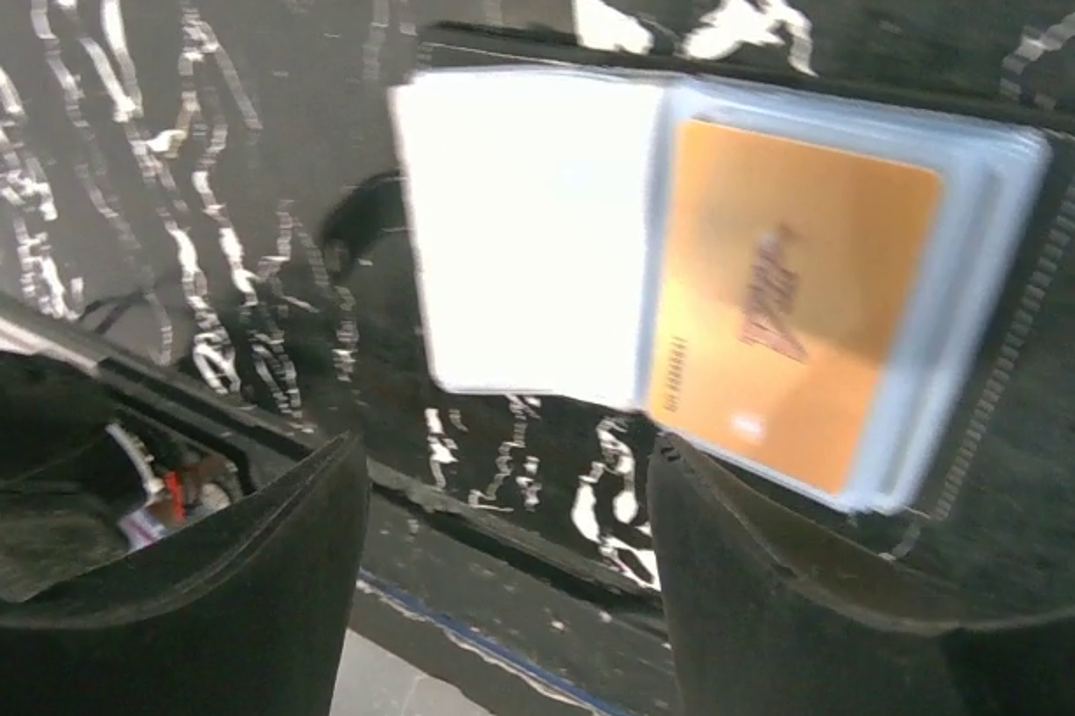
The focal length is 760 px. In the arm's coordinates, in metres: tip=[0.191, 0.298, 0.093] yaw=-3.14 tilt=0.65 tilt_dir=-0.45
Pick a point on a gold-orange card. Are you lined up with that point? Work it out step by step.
Gold-orange card: pixel (800, 218)
Going straight down, the gripper lands at: (650, 301)
Error right in the image ~ 0.033 m
Error up in the image ~ 0.033 m
Image right, in the arm's axes = (cos(yaw), sin(yaw)) = (cos(-3.14), sin(-3.14)) = (-1.000, -0.002)
Image up, in the arm's axes = (-sin(yaw), cos(yaw)) = (0.002, -1.000)
Move = error right * image right + error up * image up = 0.033 * (-1.000, -0.002) + 0.033 * (0.002, -1.000) = (-0.033, -0.033) m
Target = tip + move = (0.191, 0.298) + (-0.033, -0.033) = (0.158, 0.265) m
Length of the move = sqrt((-0.033)**2 + (-0.033)**2) = 0.047 m
Lined up (within 0.02 m)? 0.047 >= 0.02, so no
